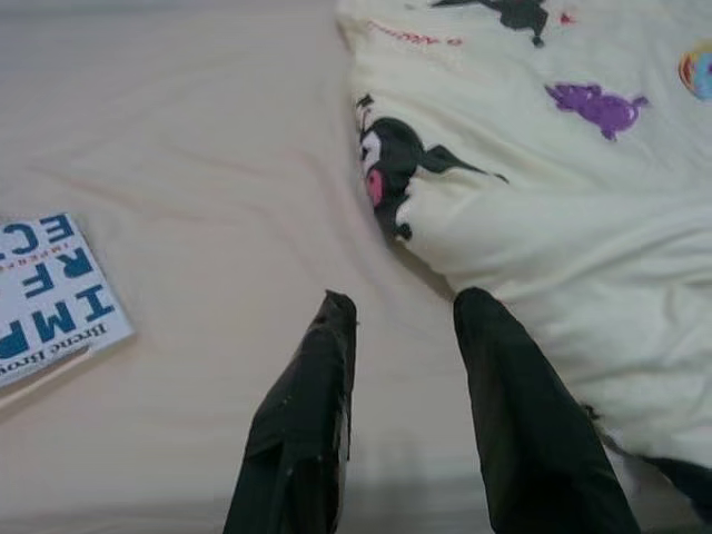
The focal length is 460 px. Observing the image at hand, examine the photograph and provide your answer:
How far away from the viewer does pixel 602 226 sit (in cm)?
32.1

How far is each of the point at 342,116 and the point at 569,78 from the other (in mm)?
287

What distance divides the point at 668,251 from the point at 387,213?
0.235 metres

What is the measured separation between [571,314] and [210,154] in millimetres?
462

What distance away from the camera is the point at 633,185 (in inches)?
17.56

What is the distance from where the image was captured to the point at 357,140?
1.844 ft

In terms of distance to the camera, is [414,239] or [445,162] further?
[445,162]

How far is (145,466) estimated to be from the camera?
0.360 meters

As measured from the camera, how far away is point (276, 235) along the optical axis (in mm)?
489

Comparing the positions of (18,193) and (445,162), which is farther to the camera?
(18,193)

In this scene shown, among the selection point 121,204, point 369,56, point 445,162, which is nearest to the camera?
point 445,162

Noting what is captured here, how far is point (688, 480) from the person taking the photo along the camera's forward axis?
293 millimetres

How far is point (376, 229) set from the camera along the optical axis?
18.86 inches

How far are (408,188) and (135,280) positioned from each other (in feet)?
0.954

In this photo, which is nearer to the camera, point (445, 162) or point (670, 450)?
point (670, 450)

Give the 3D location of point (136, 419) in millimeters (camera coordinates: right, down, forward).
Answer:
(-187, 126, 380)

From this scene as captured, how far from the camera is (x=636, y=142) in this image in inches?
19.07

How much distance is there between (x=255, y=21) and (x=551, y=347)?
0.768 metres

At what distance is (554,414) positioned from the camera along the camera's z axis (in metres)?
0.065

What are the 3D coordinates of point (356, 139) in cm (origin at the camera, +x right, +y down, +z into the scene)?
(-0.4, -16.1, 56.9)

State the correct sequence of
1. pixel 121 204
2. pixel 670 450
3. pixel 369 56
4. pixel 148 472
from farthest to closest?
pixel 369 56, pixel 121 204, pixel 148 472, pixel 670 450

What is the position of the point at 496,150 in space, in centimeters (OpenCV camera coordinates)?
(14.2, -12.4, 47.6)

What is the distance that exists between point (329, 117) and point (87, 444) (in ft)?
1.493
